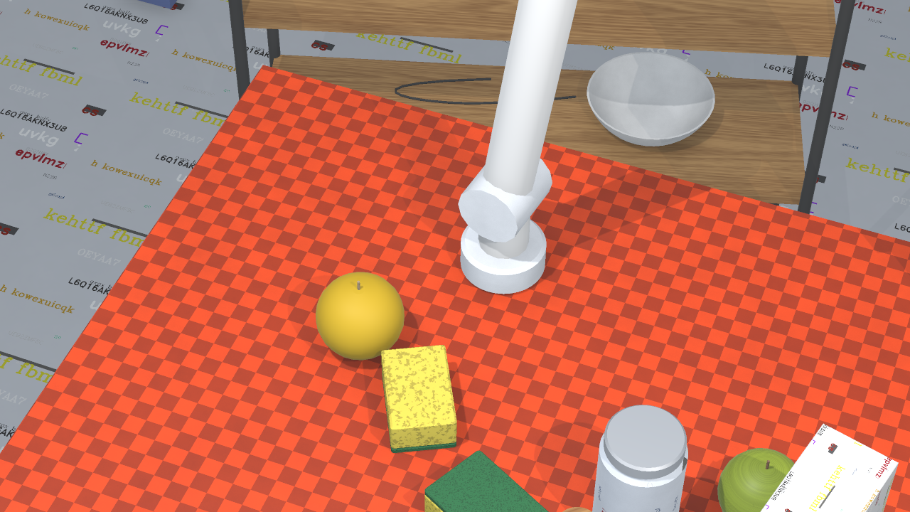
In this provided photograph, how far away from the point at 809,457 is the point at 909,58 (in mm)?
2044

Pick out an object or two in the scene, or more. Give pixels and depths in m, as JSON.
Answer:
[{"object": "jar", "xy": [641, 462], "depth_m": 1.501}]

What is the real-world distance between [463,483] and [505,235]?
0.834 feet

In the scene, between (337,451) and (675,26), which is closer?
(337,451)

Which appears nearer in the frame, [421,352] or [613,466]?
[613,466]

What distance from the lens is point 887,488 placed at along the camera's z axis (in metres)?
1.40

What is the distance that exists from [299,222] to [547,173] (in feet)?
0.88

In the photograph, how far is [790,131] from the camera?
108.06 inches

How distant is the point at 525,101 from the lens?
1.61 m

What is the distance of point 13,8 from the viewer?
3.37 m

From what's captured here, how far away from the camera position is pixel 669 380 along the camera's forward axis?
68.04 inches

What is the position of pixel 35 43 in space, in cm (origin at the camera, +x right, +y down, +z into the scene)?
(-74.2, -37.5, 330.7)

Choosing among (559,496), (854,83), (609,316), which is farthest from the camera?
(854,83)

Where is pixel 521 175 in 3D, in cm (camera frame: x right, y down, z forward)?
(6.0, -7.3, 169.3)

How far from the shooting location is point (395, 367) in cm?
168.8

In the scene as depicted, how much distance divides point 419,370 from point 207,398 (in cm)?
19.8

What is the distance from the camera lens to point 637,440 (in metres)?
1.51

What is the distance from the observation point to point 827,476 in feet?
4.52
